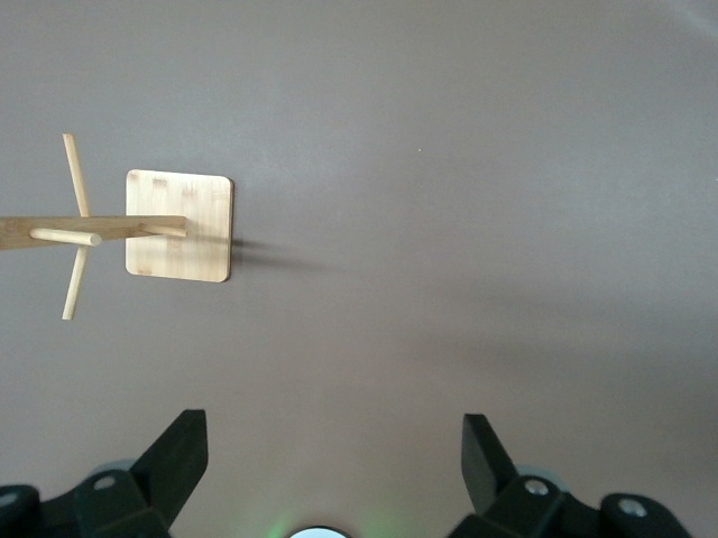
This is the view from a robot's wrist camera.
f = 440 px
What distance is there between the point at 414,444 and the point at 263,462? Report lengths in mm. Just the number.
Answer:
251
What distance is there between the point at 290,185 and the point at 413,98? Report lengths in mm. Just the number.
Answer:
221
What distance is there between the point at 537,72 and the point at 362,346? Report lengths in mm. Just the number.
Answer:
480
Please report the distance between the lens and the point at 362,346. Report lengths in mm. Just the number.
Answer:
682
